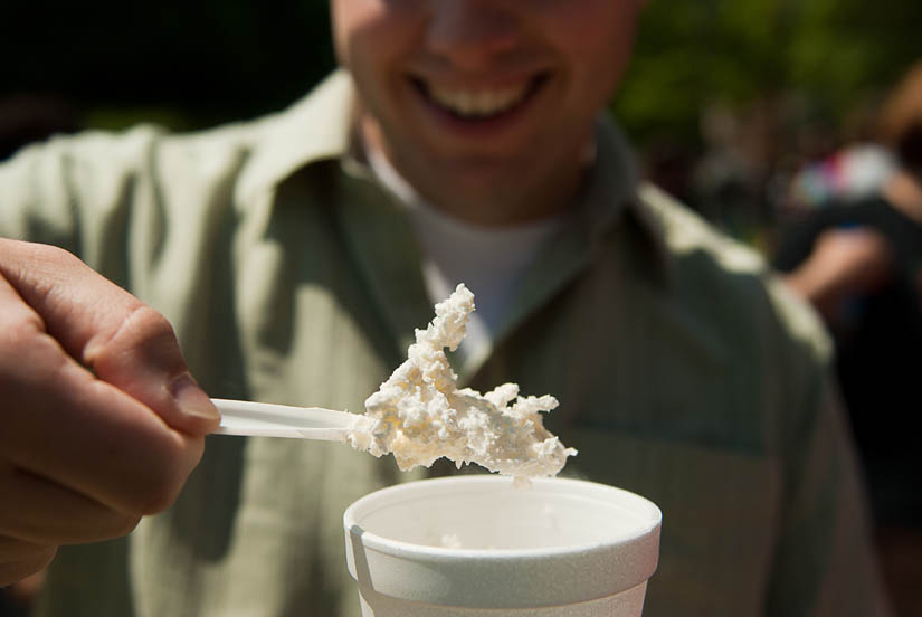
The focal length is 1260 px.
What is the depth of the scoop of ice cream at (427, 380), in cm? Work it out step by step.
Opposite edges: (414, 339), (574, 456)
True size ~ 4.6 cm
Apparent size = sqrt((574 - 414)**2 + (456 - 339)**2) = 198 px
Distance = focal length * true size / apparent size = 1260 * 4.6 / 198 = 29.3 cm
